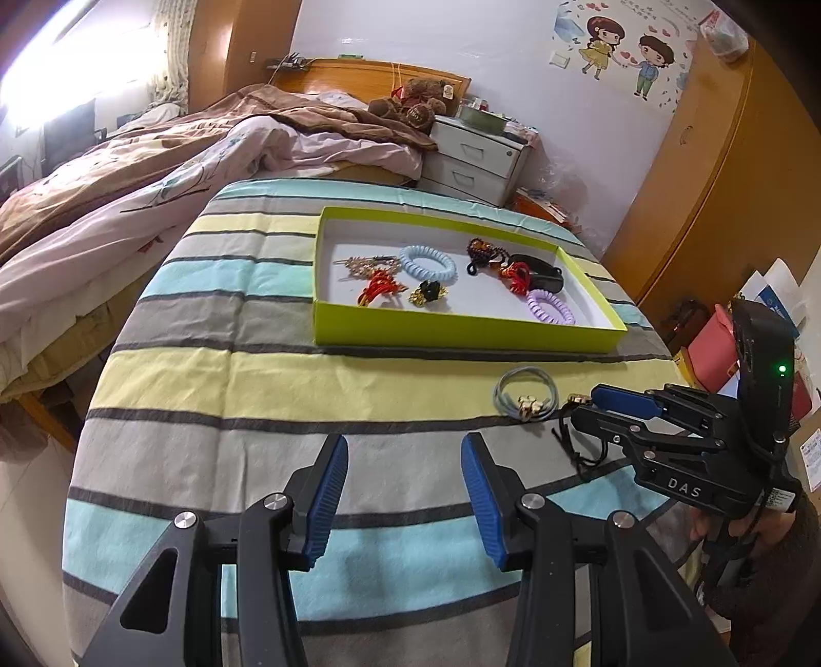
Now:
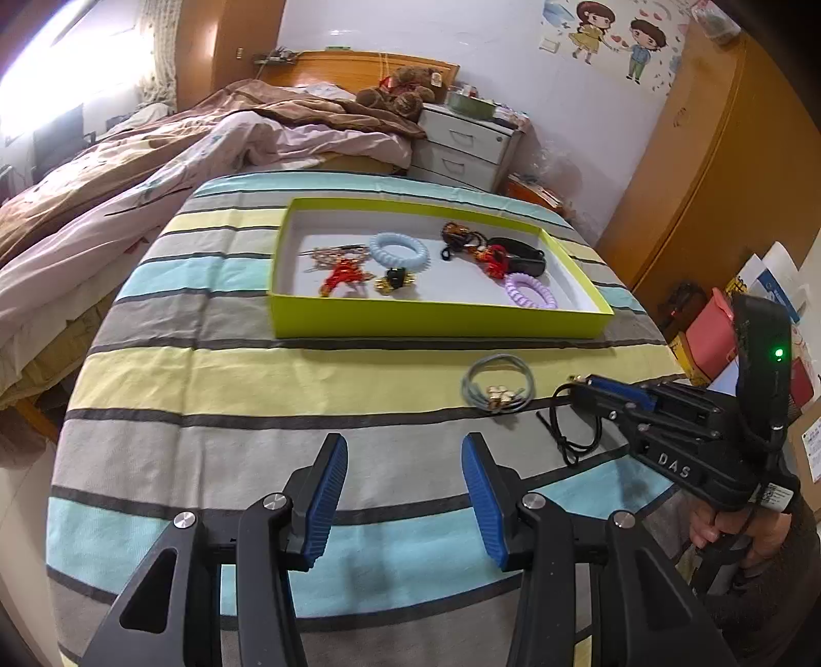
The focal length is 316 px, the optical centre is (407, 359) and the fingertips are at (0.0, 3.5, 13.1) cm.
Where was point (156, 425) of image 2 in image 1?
[194, 428]
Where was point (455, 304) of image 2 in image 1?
[484, 318]
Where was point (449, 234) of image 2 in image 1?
[475, 249]
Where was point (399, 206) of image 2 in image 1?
[426, 220]
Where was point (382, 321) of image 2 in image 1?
[417, 332]
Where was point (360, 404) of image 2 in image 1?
[402, 411]
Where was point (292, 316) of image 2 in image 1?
[333, 324]
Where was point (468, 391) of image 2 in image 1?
[500, 401]
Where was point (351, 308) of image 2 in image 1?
[388, 318]
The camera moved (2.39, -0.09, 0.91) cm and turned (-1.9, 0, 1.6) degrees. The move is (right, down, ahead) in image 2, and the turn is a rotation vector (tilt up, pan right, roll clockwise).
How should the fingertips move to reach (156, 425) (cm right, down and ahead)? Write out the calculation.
Same point in image 1: (194, 428)
Lens distortion: too large to triangulate
Estimated depth ≈ 12.7 cm
Right of the camera ≈ -13.4 cm
Down from the camera ≈ 3.6 cm
From the fingertips = (right, down, depth) - fingertips = (-13.4, 3.6, 12.7) - (0.0, 3.5, 13.1) = (-13.4, 0.1, -0.4) cm
Between the fingers? no
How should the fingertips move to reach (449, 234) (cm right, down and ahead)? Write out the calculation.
Same point in image 1: (475, 249)
Lens distortion: small
With the camera's turn undone = (475, 249) rotated by (1.9, 0, -1.6) degrees = (473, 235)
Parallax in x = 473 - 449 = 24 px
Pixels from centre = 473 - 407 = 66 px
Depth = (focal length * move right - pixels from centre * move ahead) / parallax = (316 * 2.39 - 66 * 0.91) / 24 = (755.24 - 60.06) / 24 = 695.18 / 24 = 29.0 cm
Right of the camera ≈ 4.2 cm
Down from the camera ≈ -12.2 cm
From the fingertips = (right, down, depth) - fingertips = (4.2, -12.2, 29.0) - (0.0, 3.5, 13.1) = (4.2, -15.7, 15.9) cm
Between the fingers? no
